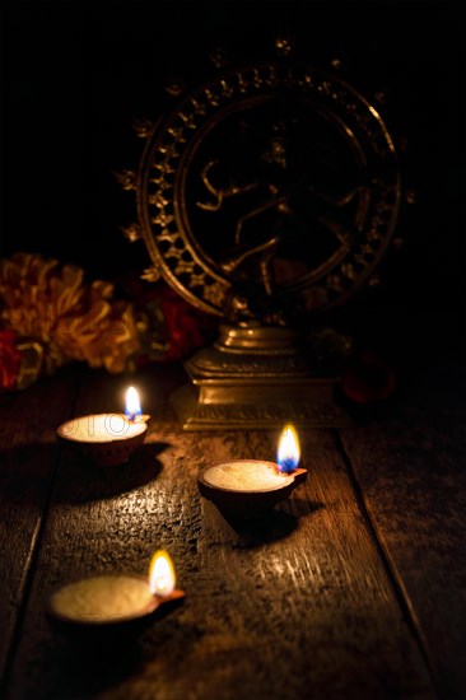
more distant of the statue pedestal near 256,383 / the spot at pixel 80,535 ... the statue pedestal near 256,383
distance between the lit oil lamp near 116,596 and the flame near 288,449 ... 16.6 centimetres
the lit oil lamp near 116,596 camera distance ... 63.5 centimetres
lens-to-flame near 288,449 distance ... 75.7 centimetres
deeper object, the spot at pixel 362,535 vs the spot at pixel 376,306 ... the spot at pixel 376,306
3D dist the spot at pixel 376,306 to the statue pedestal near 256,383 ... 34.5 centimetres
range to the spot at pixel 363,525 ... 75.5 centimetres
